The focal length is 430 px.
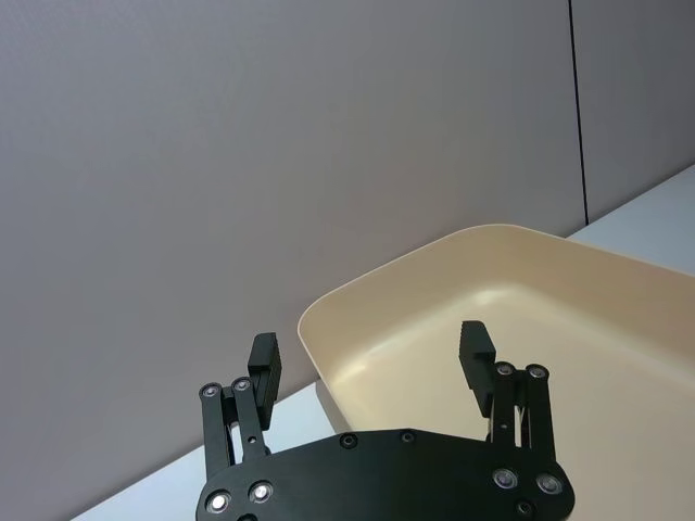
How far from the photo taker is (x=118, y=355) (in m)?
0.341

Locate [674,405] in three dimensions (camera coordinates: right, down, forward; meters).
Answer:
(0.228, 0.106, 0.297)

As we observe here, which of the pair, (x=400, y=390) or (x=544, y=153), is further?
(x=544, y=153)

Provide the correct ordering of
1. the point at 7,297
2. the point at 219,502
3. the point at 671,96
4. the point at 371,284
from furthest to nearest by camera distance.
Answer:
the point at 671,96, the point at 371,284, the point at 7,297, the point at 219,502

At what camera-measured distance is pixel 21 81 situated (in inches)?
10.65

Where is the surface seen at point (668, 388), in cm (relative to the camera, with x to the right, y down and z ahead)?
(23.3, 9.8, 31.0)

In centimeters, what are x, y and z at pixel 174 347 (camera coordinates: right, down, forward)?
(-14.8, 7.9, 36.0)

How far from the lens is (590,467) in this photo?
0.276 meters

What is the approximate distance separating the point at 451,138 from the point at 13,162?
1.183 ft

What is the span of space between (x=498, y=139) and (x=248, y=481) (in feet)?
1.418

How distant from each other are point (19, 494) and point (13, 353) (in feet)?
0.393

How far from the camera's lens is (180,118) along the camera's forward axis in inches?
12.48

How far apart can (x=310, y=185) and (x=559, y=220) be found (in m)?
0.338

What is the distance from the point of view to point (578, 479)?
0.272m

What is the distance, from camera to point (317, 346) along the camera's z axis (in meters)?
0.399

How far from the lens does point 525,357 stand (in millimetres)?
378

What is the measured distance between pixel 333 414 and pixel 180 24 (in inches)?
13.32

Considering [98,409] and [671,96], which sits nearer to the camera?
[98,409]

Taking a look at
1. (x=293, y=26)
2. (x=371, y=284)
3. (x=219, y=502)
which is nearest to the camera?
(x=219, y=502)

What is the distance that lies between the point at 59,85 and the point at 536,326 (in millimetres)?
433

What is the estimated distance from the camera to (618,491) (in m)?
0.258

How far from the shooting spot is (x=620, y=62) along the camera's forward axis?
506 mm

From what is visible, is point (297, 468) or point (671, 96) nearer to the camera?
point (297, 468)
